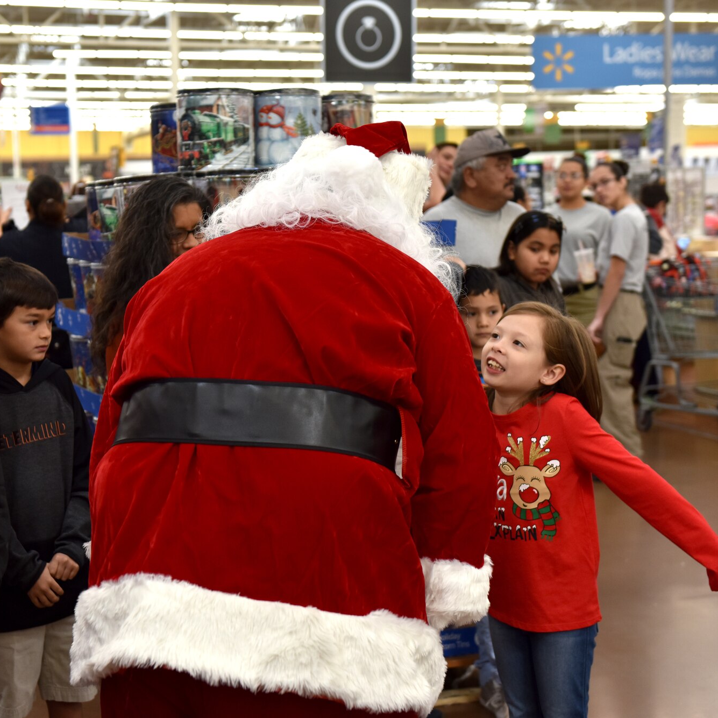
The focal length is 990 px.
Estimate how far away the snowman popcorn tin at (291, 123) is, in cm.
309.0
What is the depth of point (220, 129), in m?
3.020
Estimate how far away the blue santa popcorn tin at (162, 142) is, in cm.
323.4
